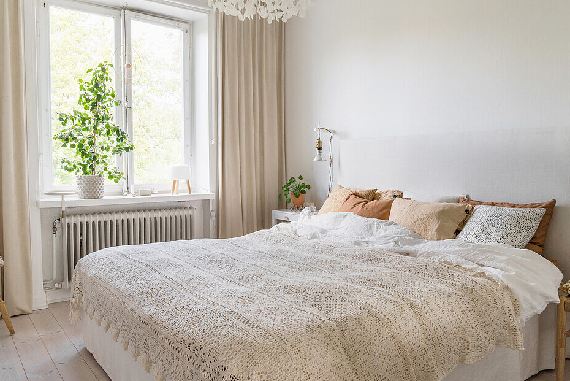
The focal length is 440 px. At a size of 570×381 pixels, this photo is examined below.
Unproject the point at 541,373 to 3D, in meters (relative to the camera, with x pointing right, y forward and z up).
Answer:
(1.34, 2.27, -0.96)

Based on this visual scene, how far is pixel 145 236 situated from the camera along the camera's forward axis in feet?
13.2

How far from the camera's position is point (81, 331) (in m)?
2.95

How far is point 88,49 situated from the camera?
394 centimetres

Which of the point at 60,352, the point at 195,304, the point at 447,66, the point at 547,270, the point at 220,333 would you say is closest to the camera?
the point at 220,333

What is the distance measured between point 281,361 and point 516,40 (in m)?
2.53

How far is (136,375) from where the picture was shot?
1884 mm

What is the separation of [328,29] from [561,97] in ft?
7.38

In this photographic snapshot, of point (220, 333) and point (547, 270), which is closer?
point (220, 333)

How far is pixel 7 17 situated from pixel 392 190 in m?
3.04

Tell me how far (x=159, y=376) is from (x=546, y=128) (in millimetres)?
2425

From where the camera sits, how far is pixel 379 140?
11.6ft

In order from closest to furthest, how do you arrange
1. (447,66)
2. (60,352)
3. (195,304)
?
(195,304) < (60,352) < (447,66)

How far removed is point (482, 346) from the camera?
1.69m

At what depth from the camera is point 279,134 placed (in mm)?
4648

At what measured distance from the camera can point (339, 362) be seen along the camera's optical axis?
4.25 feet

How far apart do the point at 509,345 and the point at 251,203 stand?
295cm

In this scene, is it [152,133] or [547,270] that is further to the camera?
[152,133]

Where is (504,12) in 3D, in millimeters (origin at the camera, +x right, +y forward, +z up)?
(1411, 2778, 1141)

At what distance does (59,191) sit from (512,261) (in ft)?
11.2

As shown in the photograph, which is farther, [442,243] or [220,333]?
[442,243]

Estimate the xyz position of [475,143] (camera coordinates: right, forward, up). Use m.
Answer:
(1.27, 2.88, 0.31)

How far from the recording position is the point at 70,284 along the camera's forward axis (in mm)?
3670
